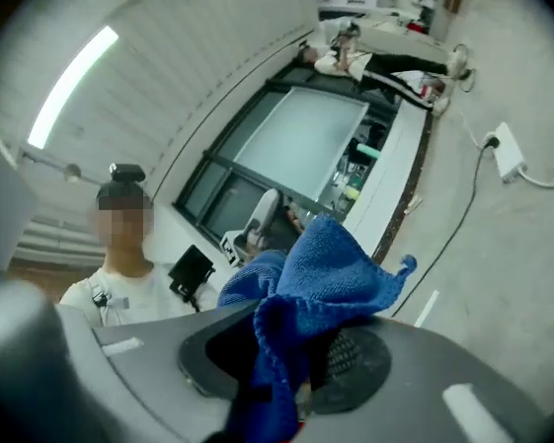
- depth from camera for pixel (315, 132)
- 1644 millimeters
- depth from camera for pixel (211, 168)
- 2099 millimeters
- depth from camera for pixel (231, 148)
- 2073 millimeters
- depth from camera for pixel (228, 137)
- 2145 millimeters
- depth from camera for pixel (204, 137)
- 1942 millimeters
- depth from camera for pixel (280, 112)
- 1868 millimeters
